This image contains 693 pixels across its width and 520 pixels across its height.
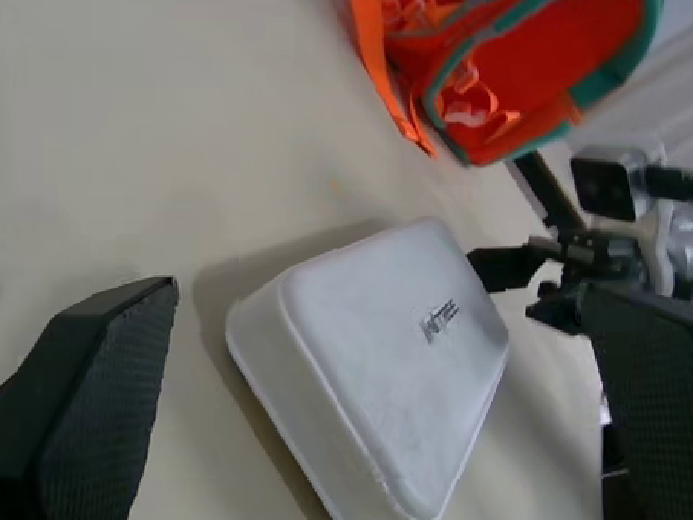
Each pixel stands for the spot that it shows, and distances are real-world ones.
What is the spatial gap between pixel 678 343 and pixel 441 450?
0.111m

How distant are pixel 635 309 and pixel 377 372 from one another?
9.3 centimetres

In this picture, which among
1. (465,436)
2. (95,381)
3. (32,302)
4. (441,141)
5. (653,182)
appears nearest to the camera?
(95,381)

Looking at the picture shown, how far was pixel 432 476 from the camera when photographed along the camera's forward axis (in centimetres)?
16.4

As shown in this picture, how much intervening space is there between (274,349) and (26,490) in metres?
0.098

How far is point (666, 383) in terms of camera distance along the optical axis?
0.253 ft

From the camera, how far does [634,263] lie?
319 mm

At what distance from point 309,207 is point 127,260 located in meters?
0.107

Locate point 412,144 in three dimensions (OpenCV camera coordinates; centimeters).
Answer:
(4.3, -7.6, 39.7)

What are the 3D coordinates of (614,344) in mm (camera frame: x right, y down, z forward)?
(41, 13, 93)

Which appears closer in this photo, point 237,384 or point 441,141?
point 237,384

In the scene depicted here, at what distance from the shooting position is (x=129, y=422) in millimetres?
79

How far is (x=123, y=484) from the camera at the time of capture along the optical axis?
0.257ft

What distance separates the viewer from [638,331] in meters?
0.085

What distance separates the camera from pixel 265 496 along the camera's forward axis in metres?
0.148

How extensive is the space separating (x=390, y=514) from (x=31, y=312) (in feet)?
0.319

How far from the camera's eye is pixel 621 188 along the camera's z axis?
314 millimetres

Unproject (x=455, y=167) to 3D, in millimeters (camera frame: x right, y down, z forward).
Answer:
(82, -70, 456)

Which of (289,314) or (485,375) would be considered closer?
(289,314)

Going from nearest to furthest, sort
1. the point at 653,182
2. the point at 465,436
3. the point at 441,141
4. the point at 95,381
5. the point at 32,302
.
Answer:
the point at 95,381
the point at 32,302
the point at 465,436
the point at 653,182
the point at 441,141

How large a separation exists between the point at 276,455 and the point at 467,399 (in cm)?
8.2

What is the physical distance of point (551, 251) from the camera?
345 mm

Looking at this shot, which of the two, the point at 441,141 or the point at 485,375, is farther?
the point at 441,141
